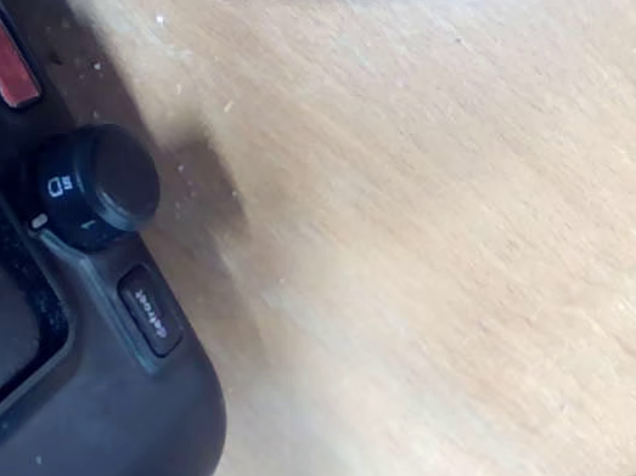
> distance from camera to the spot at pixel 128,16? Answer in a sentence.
The camera's distance to the spot at pixel 128,16 comes out to 11.5 inches.
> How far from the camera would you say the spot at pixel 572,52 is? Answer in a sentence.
The distance between the lens and the spot at pixel 572,52 is 10.0 inches.
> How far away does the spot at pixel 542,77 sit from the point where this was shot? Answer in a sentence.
The spot at pixel 542,77 lies at roughly 10.2 inches from the camera.
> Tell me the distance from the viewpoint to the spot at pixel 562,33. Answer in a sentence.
The camera's distance to the spot at pixel 562,33 comes out to 9.9 inches.
